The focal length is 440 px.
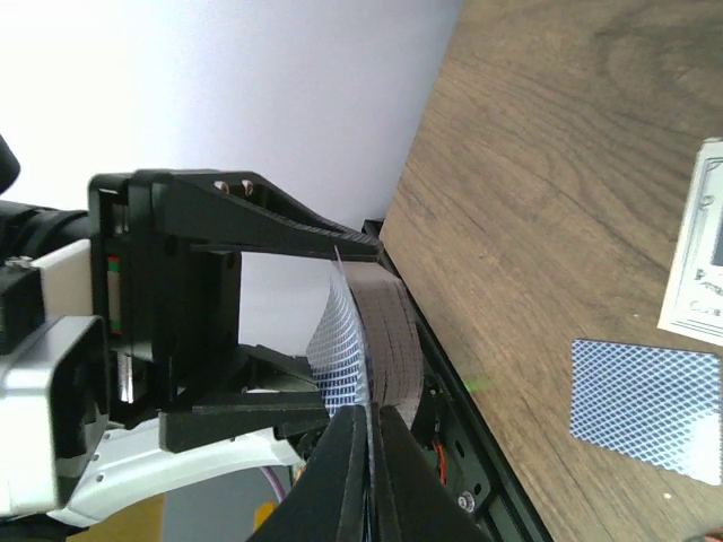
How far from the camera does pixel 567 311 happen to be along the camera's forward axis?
29.6cm

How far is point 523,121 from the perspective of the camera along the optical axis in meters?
0.353

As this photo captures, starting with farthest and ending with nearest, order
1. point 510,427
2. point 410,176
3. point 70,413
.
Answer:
point 410,176 > point 510,427 > point 70,413

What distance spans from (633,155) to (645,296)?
8.5 centimetres

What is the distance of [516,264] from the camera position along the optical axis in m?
0.345

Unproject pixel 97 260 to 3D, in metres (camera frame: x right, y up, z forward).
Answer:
(-0.094, 0.004, 0.157)

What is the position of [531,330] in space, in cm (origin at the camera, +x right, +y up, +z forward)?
(12.7, -4.4, 32.5)

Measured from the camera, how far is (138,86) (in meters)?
0.470

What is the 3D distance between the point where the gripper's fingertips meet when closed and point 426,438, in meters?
0.333

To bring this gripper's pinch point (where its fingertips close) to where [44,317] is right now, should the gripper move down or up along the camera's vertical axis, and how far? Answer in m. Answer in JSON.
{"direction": "up", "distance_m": 0.021}

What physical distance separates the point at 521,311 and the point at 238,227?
0.253 m

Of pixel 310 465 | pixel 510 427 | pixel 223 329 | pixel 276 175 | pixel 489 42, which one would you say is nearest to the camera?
pixel 310 465

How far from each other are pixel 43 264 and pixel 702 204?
269 millimetres

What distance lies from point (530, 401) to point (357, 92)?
401 mm

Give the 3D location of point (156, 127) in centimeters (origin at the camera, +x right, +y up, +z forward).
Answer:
(-23.1, 16.4, 49.9)

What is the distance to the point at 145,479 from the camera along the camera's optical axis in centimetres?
34.2

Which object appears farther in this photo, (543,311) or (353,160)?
(353,160)

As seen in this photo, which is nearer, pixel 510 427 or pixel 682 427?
pixel 682 427

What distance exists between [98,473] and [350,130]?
447mm

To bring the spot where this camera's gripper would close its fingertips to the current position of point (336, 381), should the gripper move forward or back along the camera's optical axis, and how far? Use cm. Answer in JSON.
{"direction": "forward", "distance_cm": 6.9}

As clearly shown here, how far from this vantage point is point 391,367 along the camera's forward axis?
0.434ft

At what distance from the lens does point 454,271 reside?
0.423 meters

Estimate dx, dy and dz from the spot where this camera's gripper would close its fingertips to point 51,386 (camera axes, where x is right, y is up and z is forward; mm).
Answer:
(-75, 7, 9)

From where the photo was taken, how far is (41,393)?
102 millimetres

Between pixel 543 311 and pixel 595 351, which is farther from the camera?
pixel 543 311

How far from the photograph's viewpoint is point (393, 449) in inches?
2.78

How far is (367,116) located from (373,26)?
0.335ft
